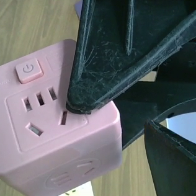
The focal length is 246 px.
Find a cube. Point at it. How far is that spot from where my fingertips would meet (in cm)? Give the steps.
Where the fingertips would meet: at (72, 127), depth ≈ 14.9 cm
Cube: at (49, 138), depth ≈ 10.1 cm
Forward = object depth − fingertip depth = 10.1 − 14.9 = -4.8 cm
Right of the fingertips ≈ -0.8 cm
Down from the fingertips ≈ -0.2 cm
Straight-line distance = √(forward² + right² + down²) = √((-4.8)² + (-0.8)² + (-0.2)²) = 4.9 cm
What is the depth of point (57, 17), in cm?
49.7
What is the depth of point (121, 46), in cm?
11.6
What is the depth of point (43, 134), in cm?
10.2
